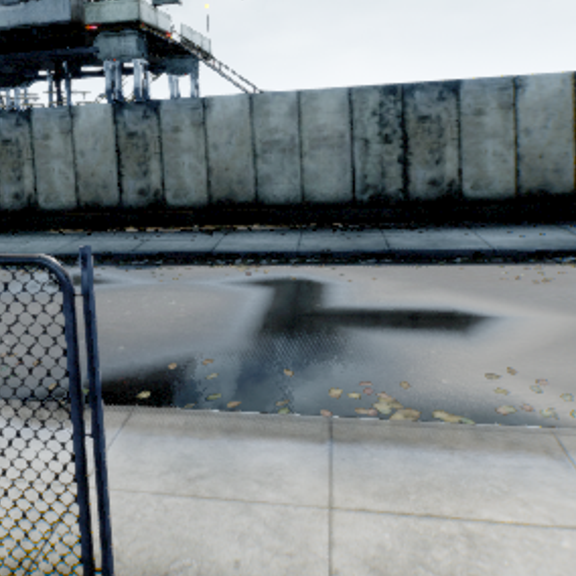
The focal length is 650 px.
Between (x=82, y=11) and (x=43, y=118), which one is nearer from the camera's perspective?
(x=43, y=118)

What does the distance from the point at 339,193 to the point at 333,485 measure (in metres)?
11.8

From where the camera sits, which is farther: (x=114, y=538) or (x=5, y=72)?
(x=5, y=72)

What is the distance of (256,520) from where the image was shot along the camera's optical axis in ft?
16.4

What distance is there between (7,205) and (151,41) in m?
10.2

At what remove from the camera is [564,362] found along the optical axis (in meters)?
8.50

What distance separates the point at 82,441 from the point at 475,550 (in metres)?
2.69

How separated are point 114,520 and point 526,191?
1379 centimetres

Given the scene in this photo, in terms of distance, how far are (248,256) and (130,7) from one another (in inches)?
448

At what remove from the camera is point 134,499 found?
16.9 ft

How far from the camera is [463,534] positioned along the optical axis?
4952mm

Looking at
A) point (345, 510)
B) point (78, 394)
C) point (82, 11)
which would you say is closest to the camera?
point (78, 394)

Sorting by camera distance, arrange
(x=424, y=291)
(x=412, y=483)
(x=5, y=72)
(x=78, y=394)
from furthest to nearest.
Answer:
1. (x=5, y=72)
2. (x=424, y=291)
3. (x=412, y=483)
4. (x=78, y=394)

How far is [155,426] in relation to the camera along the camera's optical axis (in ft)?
20.7

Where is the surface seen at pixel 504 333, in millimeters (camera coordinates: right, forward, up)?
(2746, 9463, -500)

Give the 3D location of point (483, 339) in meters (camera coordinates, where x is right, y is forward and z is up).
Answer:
(2.43, 9.24, -0.57)

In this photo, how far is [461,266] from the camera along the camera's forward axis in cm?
1314

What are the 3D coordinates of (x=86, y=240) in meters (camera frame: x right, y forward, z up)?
(-5.07, 15.70, 1.19)

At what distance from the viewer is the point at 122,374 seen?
8027 mm

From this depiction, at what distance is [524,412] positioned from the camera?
720cm

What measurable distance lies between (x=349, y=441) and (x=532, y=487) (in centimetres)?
140

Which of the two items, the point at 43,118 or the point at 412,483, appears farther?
the point at 43,118

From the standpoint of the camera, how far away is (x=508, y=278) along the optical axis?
481 inches
